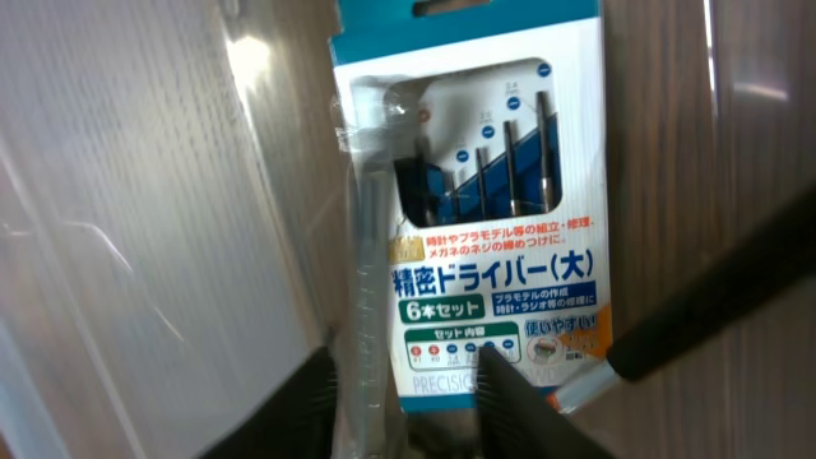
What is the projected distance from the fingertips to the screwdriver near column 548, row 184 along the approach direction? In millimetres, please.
51
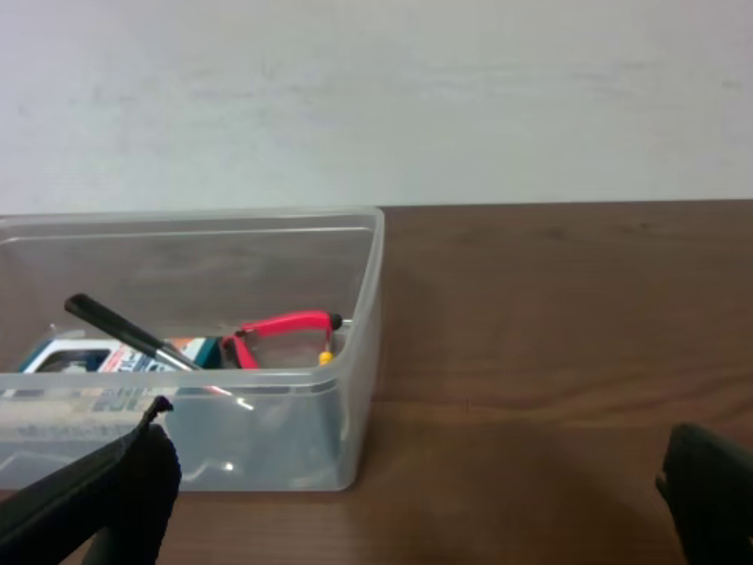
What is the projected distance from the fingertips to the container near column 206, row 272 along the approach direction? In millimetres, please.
302
